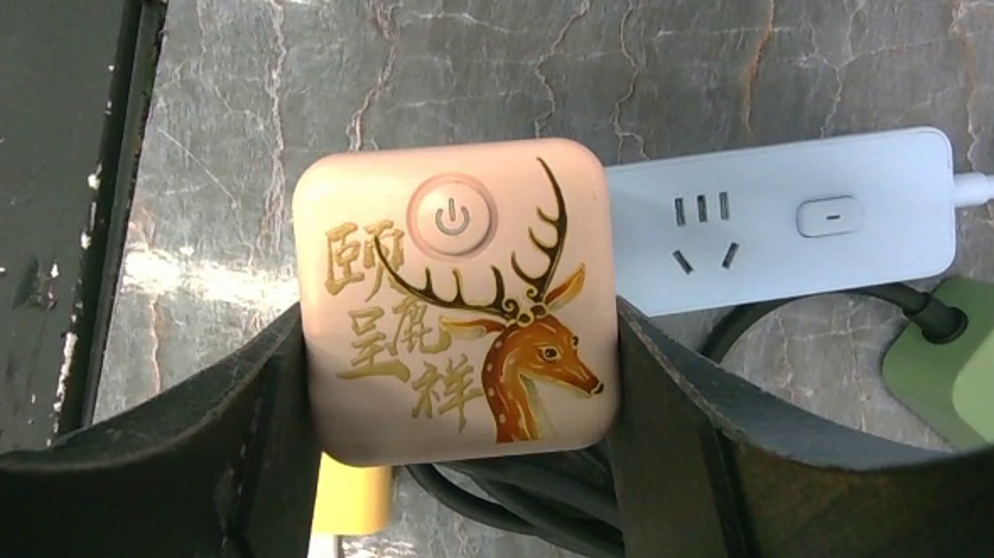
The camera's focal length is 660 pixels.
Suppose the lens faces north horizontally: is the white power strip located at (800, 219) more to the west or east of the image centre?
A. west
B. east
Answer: B
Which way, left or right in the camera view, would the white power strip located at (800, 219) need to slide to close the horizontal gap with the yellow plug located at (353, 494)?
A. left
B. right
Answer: A
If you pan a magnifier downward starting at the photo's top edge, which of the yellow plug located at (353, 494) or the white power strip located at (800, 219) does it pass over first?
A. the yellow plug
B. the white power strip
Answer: B
